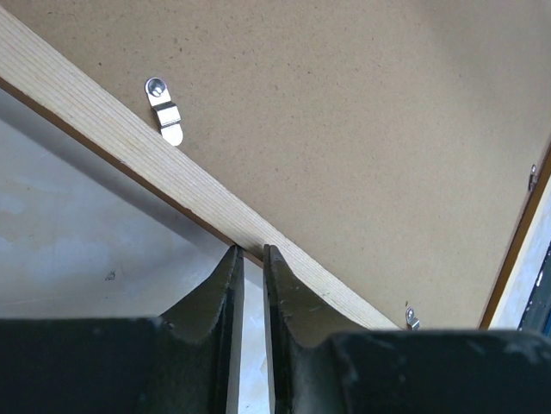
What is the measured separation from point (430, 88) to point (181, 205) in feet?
0.56

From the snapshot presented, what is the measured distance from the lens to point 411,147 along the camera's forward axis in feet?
0.72

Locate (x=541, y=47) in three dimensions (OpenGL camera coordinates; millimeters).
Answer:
(211, 126, -306)

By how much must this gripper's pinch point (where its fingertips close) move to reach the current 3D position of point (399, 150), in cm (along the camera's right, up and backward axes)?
(7.8, 5.1, -6.4)

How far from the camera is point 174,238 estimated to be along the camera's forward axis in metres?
0.15

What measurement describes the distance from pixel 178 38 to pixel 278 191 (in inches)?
2.84

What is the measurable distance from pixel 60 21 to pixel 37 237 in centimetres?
6.7

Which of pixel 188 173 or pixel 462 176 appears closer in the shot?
pixel 188 173

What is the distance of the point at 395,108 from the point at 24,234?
0.18m

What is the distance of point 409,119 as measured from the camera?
21.4cm

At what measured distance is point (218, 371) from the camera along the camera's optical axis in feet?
0.20

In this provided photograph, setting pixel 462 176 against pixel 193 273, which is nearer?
pixel 193 273

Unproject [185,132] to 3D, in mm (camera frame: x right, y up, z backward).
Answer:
(-33, 27, -133)

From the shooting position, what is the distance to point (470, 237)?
0.28 metres

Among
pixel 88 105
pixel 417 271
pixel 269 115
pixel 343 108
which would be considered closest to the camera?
pixel 88 105

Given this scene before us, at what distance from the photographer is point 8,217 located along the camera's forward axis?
0.368 ft

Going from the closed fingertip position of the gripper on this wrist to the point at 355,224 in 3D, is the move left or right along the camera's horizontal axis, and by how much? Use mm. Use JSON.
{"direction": "right", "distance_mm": 51}

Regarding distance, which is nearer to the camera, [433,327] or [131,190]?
[131,190]

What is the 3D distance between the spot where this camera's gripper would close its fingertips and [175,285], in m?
0.04

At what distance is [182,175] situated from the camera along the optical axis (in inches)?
4.94

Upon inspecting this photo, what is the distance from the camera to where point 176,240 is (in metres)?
0.15

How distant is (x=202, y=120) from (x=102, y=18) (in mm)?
45

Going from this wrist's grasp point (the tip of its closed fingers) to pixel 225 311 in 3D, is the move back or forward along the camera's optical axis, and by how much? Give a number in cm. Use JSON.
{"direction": "back", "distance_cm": 6.4}

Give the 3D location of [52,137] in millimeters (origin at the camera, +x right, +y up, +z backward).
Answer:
(-73, 23, -117)

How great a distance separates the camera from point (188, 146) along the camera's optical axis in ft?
0.44

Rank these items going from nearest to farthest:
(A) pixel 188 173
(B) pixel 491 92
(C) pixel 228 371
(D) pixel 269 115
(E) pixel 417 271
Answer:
1. (C) pixel 228 371
2. (A) pixel 188 173
3. (D) pixel 269 115
4. (E) pixel 417 271
5. (B) pixel 491 92
